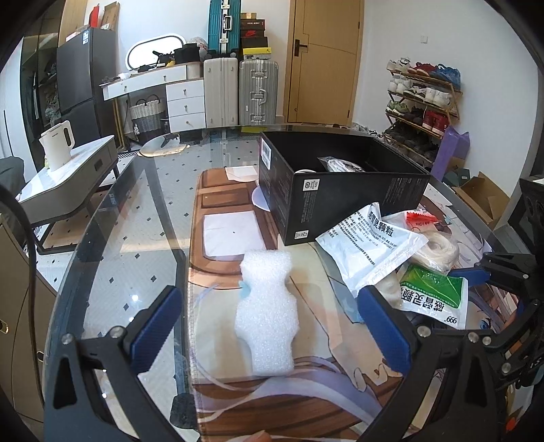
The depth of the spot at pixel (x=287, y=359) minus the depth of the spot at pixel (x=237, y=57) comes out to -4 ft.
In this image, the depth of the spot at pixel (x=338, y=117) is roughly 8 ft.
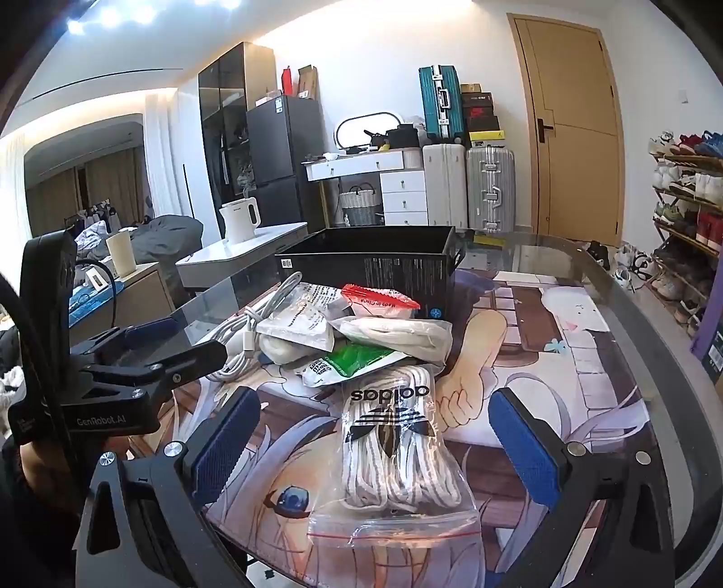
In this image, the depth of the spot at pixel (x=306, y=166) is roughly 7 ft.
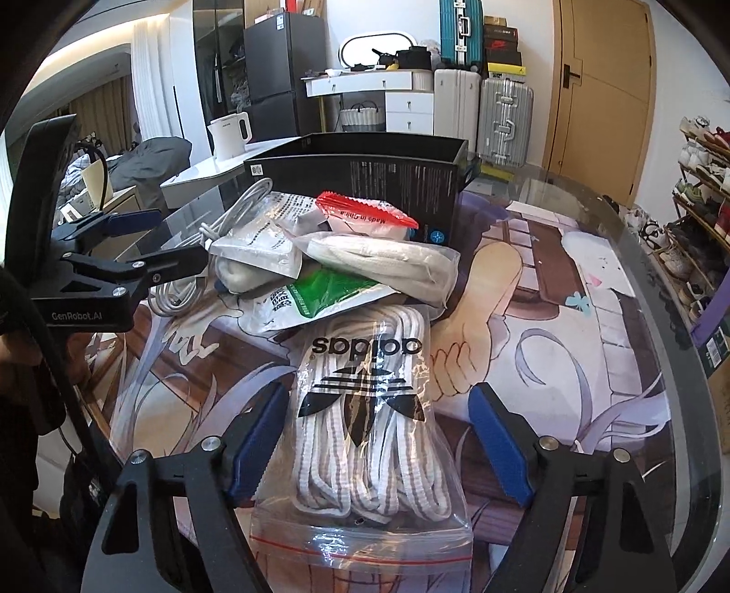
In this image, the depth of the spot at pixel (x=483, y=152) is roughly 5 ft.
